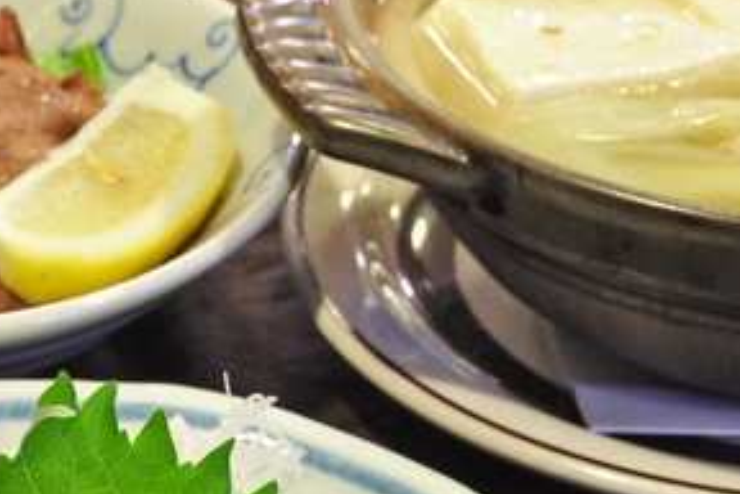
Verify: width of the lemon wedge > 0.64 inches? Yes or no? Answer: yes
